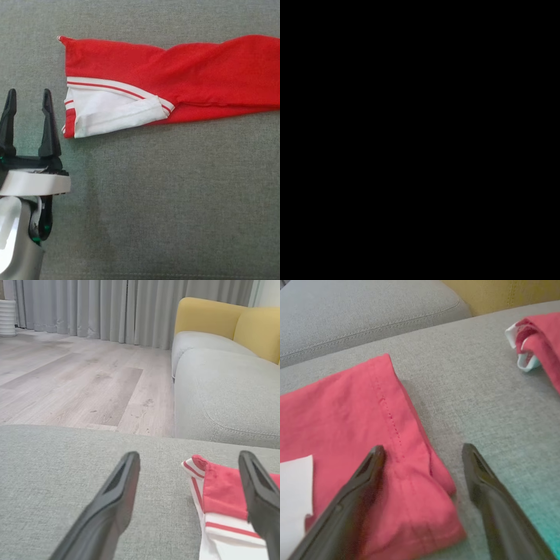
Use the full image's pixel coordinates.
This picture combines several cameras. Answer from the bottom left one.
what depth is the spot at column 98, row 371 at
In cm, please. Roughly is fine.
208 centimeters from the camera.
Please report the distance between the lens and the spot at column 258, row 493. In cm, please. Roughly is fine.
Estimated at 7 centimeters.
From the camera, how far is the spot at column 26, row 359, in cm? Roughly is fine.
It's about 218 centimeters away.
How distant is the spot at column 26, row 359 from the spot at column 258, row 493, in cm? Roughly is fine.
About 235 centimeters, straight-line.
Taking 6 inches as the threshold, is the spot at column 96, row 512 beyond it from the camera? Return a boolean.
false
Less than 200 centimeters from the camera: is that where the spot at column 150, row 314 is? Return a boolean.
false
